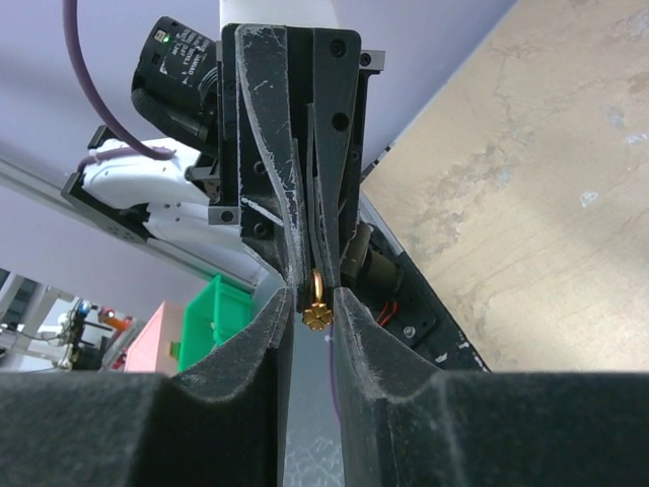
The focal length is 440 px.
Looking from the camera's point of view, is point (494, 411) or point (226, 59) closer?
point (494, 411)

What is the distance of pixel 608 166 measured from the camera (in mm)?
427

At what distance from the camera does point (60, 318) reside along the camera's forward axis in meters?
1.584

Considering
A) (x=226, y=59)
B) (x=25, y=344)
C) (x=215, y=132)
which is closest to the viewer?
(x=226, y=59)

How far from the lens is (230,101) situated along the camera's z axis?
203 millimetres

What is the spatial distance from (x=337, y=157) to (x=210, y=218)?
0.081 meters

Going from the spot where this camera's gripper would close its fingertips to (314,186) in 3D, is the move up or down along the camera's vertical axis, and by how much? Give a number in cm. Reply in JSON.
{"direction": "up", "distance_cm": 4.0}

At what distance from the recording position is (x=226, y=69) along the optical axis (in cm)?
19.8

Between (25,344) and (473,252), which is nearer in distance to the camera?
(473,252)

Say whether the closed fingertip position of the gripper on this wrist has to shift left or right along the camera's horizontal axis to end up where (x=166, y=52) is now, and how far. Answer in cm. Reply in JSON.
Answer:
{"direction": "left", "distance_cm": 8.9}

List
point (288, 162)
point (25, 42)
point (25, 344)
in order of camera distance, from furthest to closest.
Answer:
point (25, 344) > point (25, 42) > point (288, 162)

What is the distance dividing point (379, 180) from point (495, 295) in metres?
0.311

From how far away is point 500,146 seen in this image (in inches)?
21.54

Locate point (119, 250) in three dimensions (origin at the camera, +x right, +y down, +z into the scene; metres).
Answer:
(-0.380, 0.012, 0.805)

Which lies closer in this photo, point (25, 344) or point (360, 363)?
point (360, 363)

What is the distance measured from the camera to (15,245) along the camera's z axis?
0.768 meters

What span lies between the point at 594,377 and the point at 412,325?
49.5 cm

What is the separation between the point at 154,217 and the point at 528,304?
1.345ft

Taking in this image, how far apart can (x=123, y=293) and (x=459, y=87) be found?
2.375ft

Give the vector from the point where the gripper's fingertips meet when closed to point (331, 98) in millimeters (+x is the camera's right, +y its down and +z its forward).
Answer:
(7, -79, 40)

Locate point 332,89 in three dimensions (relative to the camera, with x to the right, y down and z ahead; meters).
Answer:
(0.003, -0.066, 0.190)

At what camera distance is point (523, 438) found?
3.1cm

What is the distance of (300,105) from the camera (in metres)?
0.190

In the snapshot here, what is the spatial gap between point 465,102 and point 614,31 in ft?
0.616

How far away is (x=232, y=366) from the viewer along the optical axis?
0.262 ft

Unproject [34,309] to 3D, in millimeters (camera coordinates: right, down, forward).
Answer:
(-898, 206, 1337)

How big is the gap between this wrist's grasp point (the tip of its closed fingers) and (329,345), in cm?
47.3
